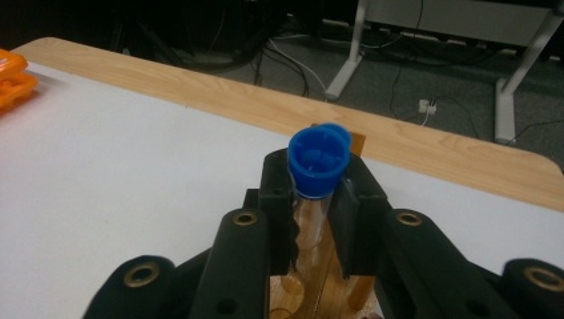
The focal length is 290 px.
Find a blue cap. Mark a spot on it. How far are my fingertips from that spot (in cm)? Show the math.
Where the fingertips would meet: pixel (304, 176), depth ≈ 11.2 cm
Blue cap: pixel (319, 144), depth ≈ 8.9 cm
Ahead = object depth - fingertip depth = 8.9 - 11.2 = -2.3 cm
Right of the fingertips ≈ 0.3 cm
Down from the fingertips ≈ -1.1 cm
Straight-line distance = √(ahead² + right² + down²) = √((-2.3)² + 0.3² + (-1.1)²) = 2.6 cm
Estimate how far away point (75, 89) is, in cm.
37.1
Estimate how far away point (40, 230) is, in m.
0.232
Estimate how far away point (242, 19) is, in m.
1.458
